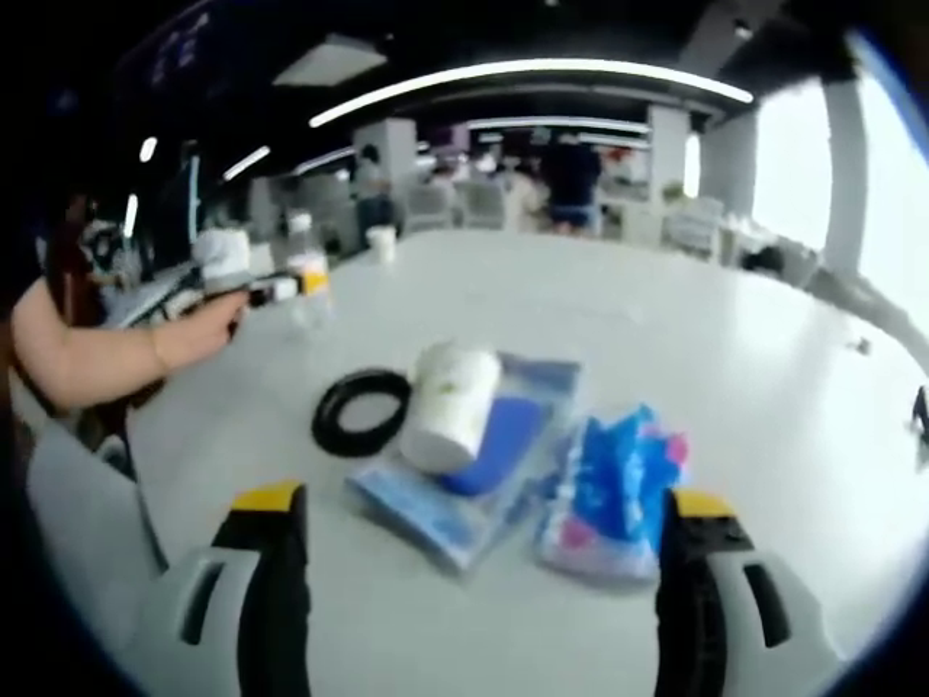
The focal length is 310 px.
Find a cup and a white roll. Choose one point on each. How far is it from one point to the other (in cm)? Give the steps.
Cup: pixel (382, 238), depth ≈ 72.9 cm
White roll: pixel (456, 381), depth ≈ 21.1 cm
Gap in the image plane ≈ 39.1 cm
Depth gap = 72.9 - 21.1 = 51.8 cm
Total distance = √(gap in the image plane² + depth gap²) = √(39.1² + 51.8²) = 64.9 cm
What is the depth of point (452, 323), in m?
0.44
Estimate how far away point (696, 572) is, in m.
0.05
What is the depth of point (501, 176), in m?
2.33
